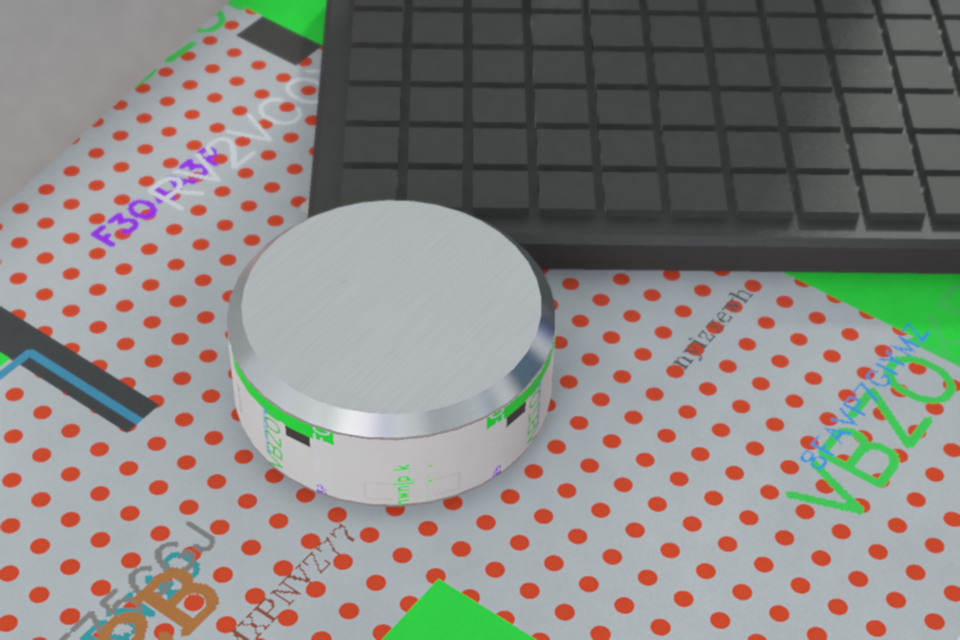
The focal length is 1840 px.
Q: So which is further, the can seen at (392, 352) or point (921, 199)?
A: Point (921, 199)
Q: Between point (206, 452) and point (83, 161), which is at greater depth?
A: Point (83, 161)
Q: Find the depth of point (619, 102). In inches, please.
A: 22.0 inches
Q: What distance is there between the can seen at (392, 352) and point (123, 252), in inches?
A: 4.4 inches
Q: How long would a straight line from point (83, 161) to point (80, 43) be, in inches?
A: 1.4 inches
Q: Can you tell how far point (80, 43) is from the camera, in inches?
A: 21.6 inches
